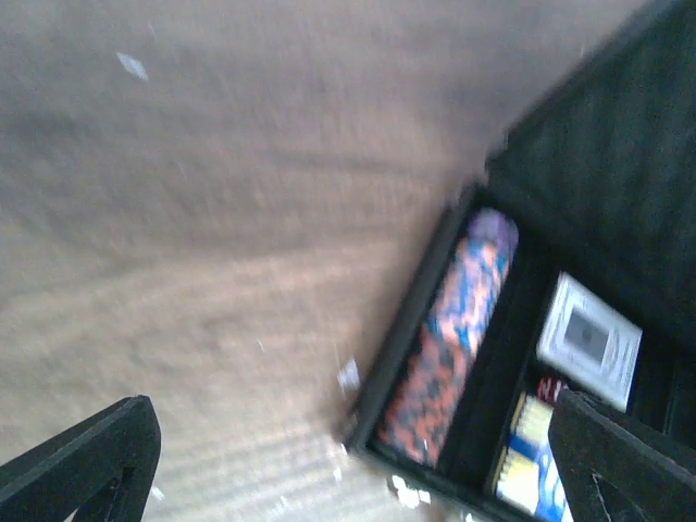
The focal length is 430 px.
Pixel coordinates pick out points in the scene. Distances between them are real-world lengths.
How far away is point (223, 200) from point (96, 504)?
0.206 metres

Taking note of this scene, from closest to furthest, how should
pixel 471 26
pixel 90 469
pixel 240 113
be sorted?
1. pixel 90 469
2. pixel 240 113
3. pixel 471 26

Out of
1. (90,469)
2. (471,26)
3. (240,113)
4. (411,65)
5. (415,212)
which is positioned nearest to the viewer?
(90,469)

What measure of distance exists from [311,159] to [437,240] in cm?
10.4

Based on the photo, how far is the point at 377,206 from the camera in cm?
30.6

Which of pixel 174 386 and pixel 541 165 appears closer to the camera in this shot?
pixel 174 386

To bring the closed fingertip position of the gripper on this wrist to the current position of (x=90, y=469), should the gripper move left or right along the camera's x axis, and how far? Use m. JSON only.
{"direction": "left", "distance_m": 0.045}

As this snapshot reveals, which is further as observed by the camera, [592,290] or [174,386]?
[592,290]

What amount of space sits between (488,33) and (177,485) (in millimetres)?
430

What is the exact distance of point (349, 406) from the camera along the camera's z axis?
0.878 feet

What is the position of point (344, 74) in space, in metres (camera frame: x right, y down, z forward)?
(-0.006, -0.143, 0.319)

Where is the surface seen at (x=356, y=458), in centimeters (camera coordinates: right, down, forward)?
(0.2, 12.0, 26.2)

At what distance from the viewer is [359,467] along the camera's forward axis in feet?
0.859

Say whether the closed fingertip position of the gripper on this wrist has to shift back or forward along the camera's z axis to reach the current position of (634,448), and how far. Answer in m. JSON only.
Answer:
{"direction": "back", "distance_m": 0.028}

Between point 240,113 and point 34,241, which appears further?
point 240,113

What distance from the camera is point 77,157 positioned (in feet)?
0.781

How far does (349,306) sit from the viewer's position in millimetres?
282

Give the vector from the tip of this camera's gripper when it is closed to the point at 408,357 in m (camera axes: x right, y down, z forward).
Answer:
(0.033, 0.021, 0.163)

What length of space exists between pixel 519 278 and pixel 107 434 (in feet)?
1.019

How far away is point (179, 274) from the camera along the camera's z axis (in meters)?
0.246

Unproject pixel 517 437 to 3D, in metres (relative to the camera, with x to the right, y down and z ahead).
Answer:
(0.108, 0.113, 0.277)

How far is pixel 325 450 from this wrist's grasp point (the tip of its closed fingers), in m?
0.180

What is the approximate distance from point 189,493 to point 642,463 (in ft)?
0.740

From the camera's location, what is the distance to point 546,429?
11.24 inches

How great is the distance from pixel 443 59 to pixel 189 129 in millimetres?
222

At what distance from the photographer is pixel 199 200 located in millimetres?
259

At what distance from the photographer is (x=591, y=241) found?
32.2cm
